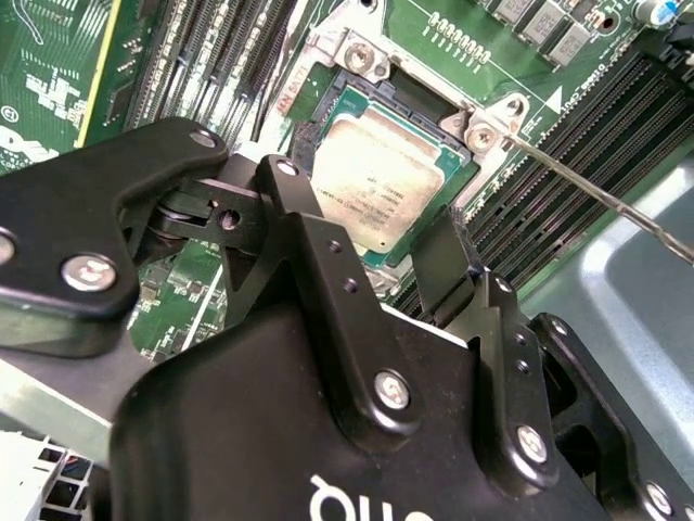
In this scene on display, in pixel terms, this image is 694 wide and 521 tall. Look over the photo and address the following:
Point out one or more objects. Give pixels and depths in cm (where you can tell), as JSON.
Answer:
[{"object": "socket", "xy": [377, 91], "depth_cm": 13.3}, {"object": "thin metal lever", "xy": [608, 201]}]

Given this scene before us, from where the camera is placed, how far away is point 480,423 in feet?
0.26

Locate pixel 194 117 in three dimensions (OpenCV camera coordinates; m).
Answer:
(-0.049, -0.046, 0.139)

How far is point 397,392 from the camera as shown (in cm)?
6.6

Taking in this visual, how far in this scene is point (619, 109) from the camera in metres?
0.14

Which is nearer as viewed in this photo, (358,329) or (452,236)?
(358,329)

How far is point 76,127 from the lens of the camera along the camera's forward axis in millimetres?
144

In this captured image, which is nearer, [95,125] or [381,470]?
[381,470]

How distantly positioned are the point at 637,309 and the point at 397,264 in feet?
0.28

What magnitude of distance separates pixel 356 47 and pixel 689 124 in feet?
0.37

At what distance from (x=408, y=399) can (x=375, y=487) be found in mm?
13

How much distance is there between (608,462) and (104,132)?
0.15 meters

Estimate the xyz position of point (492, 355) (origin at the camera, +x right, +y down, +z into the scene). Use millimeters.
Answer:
(32, 21, 93)

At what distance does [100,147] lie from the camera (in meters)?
0.08

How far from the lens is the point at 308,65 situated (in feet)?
0.43

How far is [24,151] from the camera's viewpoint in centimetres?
14.9

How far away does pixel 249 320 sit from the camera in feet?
0.25

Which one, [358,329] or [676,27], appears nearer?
[358,329]
